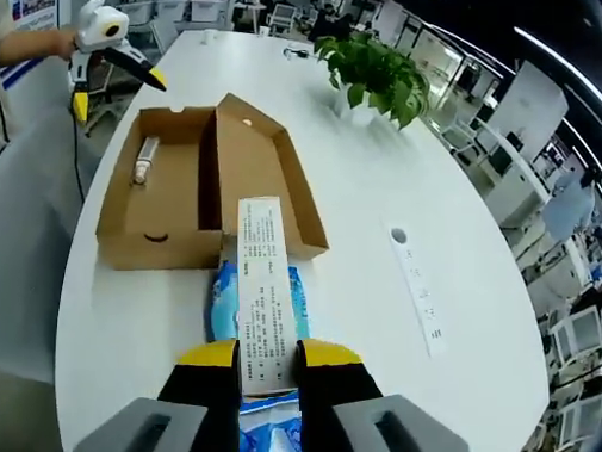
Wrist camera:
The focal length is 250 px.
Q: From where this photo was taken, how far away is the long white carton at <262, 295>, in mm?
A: Roughly 124mm
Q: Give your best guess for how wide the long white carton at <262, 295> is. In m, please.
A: Roughly 0.026m
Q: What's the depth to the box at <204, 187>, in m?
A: Roughly 0.422m
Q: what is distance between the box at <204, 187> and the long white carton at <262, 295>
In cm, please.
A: Roughly 33.5cm
